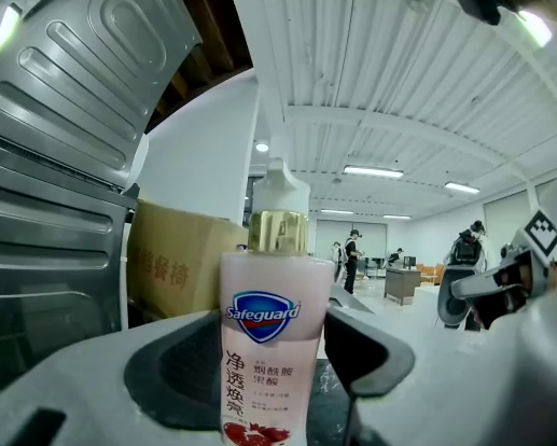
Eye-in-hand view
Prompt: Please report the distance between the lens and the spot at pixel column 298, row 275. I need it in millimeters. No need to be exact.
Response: ~91 millimetres

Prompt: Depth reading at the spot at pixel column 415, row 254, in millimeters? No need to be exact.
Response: ~4507 millimetres

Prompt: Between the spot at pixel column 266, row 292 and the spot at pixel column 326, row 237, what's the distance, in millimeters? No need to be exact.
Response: ~5676 millimetres

